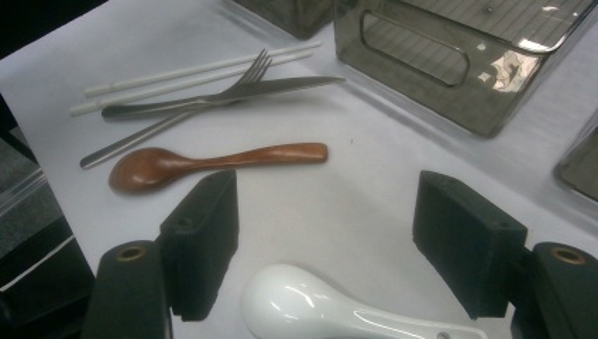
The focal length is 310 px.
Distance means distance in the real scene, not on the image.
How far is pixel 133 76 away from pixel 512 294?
0.357 m

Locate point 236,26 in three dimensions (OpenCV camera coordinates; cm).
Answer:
(-6.8, -15.7, 33.4)

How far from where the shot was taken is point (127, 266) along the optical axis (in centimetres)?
6.3

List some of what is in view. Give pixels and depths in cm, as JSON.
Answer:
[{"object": "white spoon", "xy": [310, 302], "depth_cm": 17.5}]

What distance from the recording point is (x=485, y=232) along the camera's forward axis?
6.8cm

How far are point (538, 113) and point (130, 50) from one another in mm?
395

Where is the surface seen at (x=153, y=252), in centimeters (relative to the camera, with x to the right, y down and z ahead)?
(-3.2, 1.8, 6.8)

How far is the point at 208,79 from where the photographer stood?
0.298 meters

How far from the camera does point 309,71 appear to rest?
0.924 feet

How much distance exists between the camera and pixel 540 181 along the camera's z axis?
198 mm

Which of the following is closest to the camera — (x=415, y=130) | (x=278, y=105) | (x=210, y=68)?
(x=415, y=130)

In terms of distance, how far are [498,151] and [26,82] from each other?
471 mm

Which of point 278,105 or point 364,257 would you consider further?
point 278,105

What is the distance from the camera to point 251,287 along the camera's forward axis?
7.48 inches

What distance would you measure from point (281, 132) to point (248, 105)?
45mm

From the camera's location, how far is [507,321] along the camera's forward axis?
0.535 feet

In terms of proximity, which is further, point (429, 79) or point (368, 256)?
point (429, 79)

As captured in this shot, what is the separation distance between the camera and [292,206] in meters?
0.217
